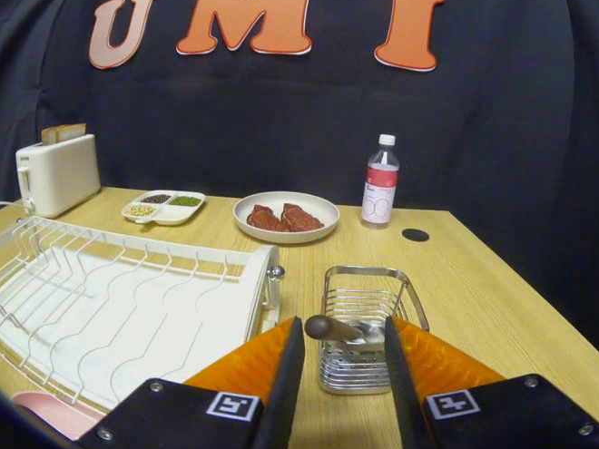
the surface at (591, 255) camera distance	16.6 inches
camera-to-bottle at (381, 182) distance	19.4 inches
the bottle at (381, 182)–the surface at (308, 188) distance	9.4 inches
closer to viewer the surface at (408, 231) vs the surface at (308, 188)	the surface at (408, 231)
